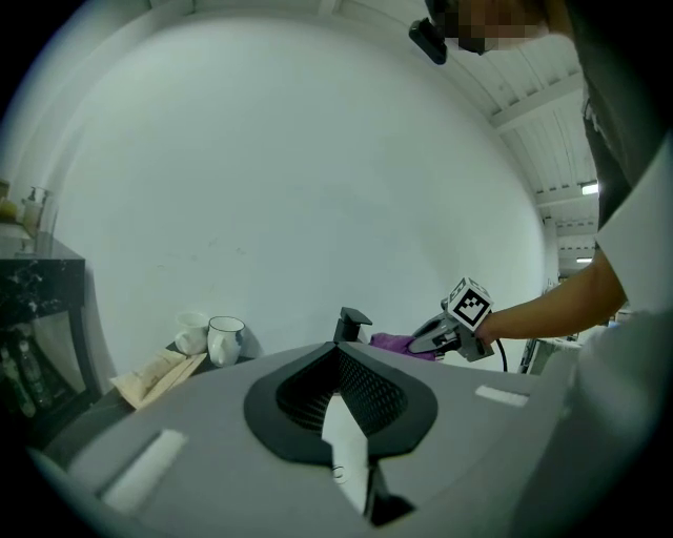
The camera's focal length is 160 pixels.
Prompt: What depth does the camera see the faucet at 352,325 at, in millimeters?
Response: Estimated at 343 mm.

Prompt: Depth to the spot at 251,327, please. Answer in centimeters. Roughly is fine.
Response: Close to 34 cm.

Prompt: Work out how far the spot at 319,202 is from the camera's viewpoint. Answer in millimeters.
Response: It's 384 mm away.

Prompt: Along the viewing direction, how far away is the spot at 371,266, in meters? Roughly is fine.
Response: It's 0.43 m away.

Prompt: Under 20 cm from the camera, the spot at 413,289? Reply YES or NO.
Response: NO.

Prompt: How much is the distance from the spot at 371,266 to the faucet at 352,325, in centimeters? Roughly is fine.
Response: ~17 cm

